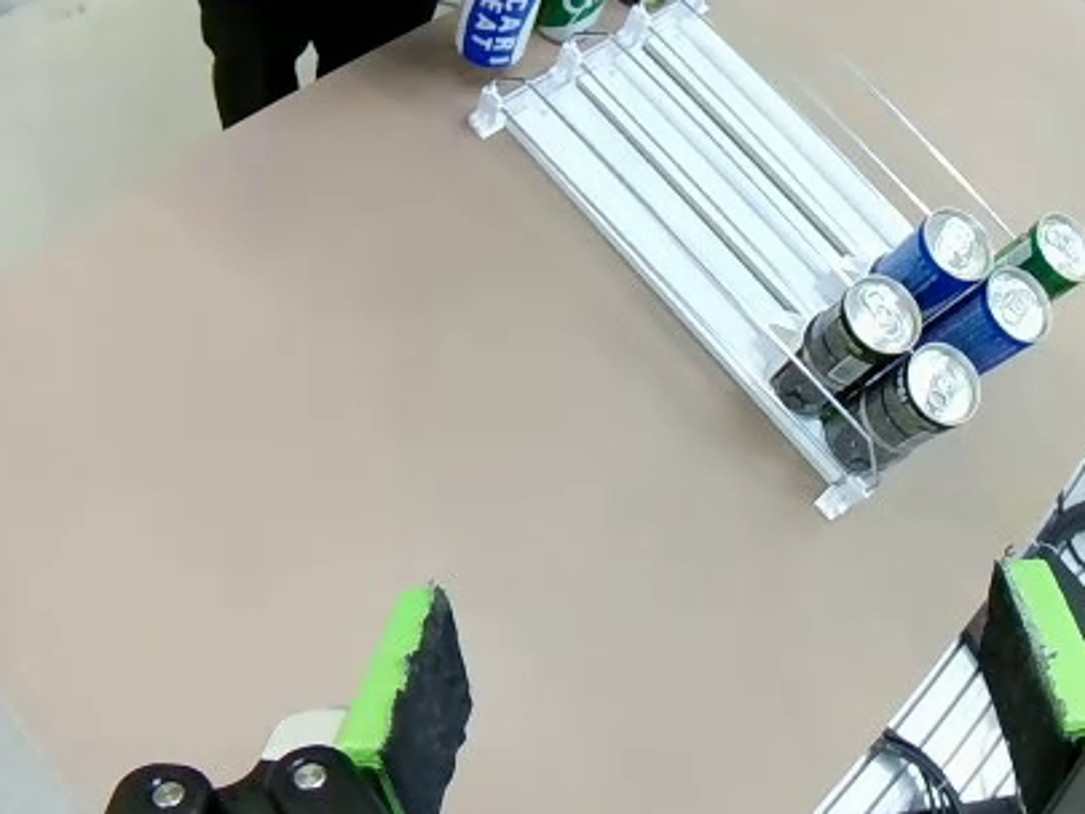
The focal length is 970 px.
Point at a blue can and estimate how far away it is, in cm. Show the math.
Position in the image: (938, 261)
Endpoints: (908, 290), (981, 226)
Apparent size = √((981 - 908)² + (290 - 226)²) = 97 px
Real size ≈ 6.3 cm
Depth = focal length × real size / apparent size = 970 × 6.3 / 97 = 63.0 cm
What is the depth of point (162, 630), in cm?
48.7
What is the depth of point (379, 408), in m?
0.579
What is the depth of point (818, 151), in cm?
76.3
